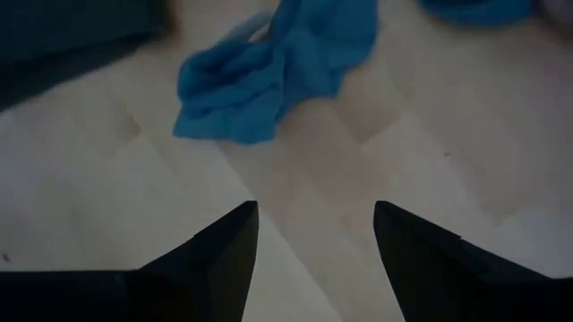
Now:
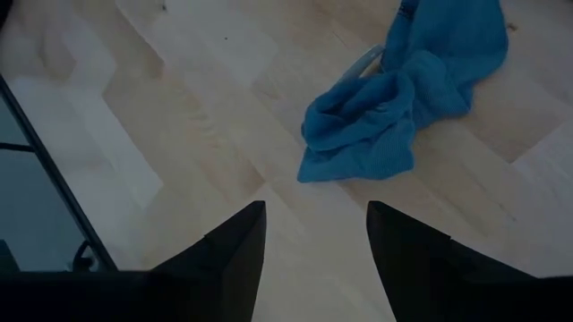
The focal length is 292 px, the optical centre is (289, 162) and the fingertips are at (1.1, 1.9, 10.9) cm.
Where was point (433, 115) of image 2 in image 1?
[305, 92]
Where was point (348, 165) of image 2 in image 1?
[218, 126]
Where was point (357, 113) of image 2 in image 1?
[235, 76]
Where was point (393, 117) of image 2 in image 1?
[259, 86]
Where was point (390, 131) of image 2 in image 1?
[257, 99]
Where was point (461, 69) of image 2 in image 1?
[334, 54]
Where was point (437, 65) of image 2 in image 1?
[311, 44]
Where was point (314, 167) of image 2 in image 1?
[188, 123]
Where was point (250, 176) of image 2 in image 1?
[127, 123]
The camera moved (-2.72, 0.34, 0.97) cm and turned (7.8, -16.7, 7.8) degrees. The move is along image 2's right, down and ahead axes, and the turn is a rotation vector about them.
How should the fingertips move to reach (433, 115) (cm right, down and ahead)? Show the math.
Match in image 1: (305, 92)
Lens distortion: small
Without the rotation = (305, 92) rotated by (-7.8, 16.7, -7.8) degrees = (385, 123)
Disparity in x = 385 - 433 = -48 px
Pixels from centre = 385 - 289 = 96 px
Depth = (focal length * move right - pixels from centre * move ahead) / disparity = (292 * (-2.72) - 96 * 0.97) / (-48) = (-794.24 - 93.12) / (-48) = -887.36 / (-48) = 18.5 cm
Right of the camera = (x - centre x) * depth / focal length = (433 - 289) * 18.5 / 292 = 9.1 cm
Down from the camera = (y - centre y) * depth / focal length = (115 - 162) * 18.5 / 292 = -3.0 cm
Offset = (right, down, depth) - fingertips = (9.1, -3.0, 18.5) - (1.1, 1.9, 10.9) = (8.0, -4.9, 7.6) cm
Between the fingers? no
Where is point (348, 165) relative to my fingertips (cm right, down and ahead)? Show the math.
Match in image 1: (218, 126)
Lens distortion: small
Without the rotation = (218, 126) rotated by (-7.8, 16.7, -7.8) degrees = (303, 170)
Disparity in x = 303 - 348 = -45 px
Pixels from centre = 303 - 289 = 14 px
Depth = (focal length * move right - pixels from centre * move ahead) / disparity = (292 * (-2.72) - 14 * 0.97) / (-45) = (-794.24 - 13.58) / (-45) = -807.82 / (-45) = 18.0 cm
Right of the camera = (x - centre x) * depth / focal length = (348 - 289) * 18.0 / 292 = 3.6 cm
Down from the camera = (y - centre y) * depth / focal length = (165 - 162) * 18.0 / 292 = 0.2 cm
Offset = (right, down, depth) - fingertips = (3.6, 0.2, 18.0) - (1.1, 1.9, 10.9) = (2.5, -1.7, 7.1) cm
Between the fingers? no
